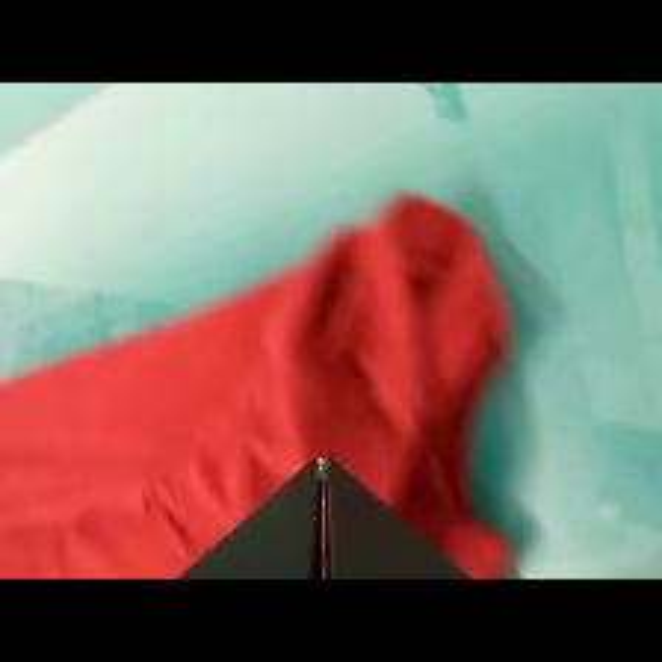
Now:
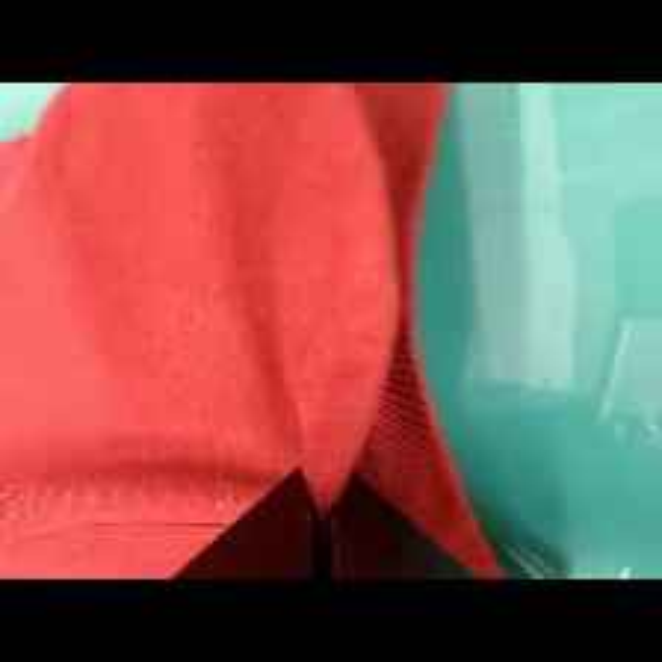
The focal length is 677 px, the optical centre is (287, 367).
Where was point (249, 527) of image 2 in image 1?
on the gripper
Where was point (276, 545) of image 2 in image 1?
on the gripper
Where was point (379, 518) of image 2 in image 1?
on the gripper
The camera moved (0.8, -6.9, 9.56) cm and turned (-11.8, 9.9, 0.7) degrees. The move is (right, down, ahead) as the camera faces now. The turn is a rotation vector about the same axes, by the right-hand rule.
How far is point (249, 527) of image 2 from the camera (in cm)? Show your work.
Match in image 1: it moves with the camera, so can't triangulate
Depth ~ 14.8 cm
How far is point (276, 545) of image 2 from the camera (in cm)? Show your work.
Match in image 1: it moves with the camera, so can't triangulate
Depth ~ 13.9 cm
